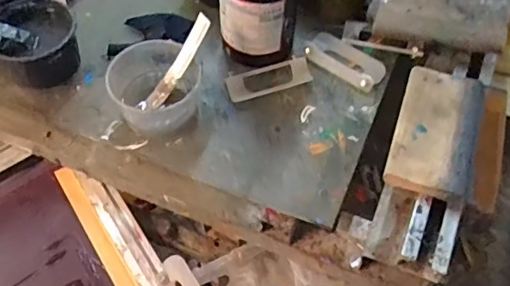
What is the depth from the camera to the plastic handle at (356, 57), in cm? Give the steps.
Opposite edges: (307, 41), (380, 81)
Real size across the line of sight ~ 11.9 cm
Size in the image = sqrt((380 - 307)**2 + (81 - 41)**2) = 83 px
Focal length ~ 540 px
Depth = focal length * real size / size in the image = 540 * 11.9 / 83 = 77.4 cm
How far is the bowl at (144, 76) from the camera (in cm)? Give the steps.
Opposite edges: (153, 39), (153, 137)
Real size across the line of sight ~ 12.7 cm
Size in the image = 137 - 39 = 98 px
Depth = focal length * real size / size in the image = 540 * 12.7 / 98 = 70.0 cm
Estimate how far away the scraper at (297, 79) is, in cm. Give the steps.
Opposite edges: (228, 91), (308, 68)
Real size across the line of sight ~ 11.6 cm
Size in the image = sqrt((308 - 228)**2 + (91 - 68)**2) = 83 px
Depth = focal length * real size / size in the image = 540 * 11.6 / 83 = 75.5 cm
